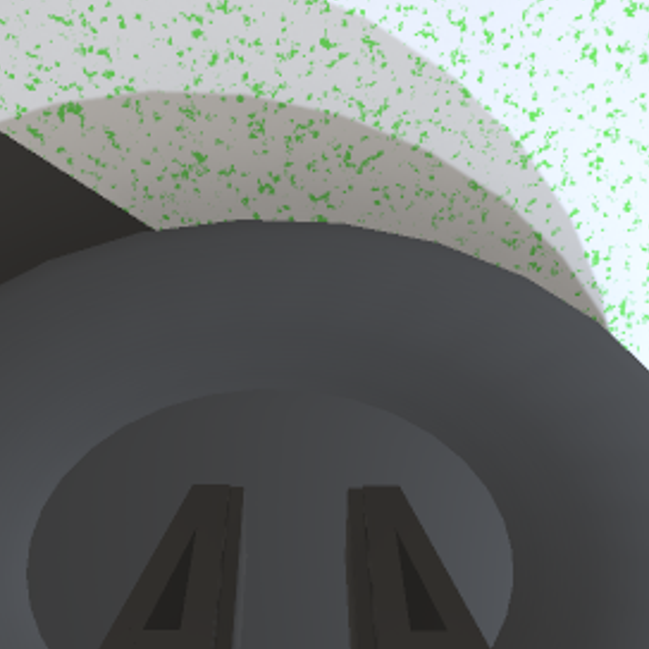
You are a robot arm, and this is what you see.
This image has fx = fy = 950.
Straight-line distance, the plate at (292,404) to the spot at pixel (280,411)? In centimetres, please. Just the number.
0.3
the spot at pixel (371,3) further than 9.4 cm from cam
Yep.
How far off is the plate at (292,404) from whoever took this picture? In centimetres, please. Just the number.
19.5
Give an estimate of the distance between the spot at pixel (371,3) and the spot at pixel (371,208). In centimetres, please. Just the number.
3.7
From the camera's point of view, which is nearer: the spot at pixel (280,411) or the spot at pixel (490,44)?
spot at pixel (490,44)
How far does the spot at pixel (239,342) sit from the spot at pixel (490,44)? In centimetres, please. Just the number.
7.0
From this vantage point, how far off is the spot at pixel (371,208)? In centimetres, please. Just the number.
18.0
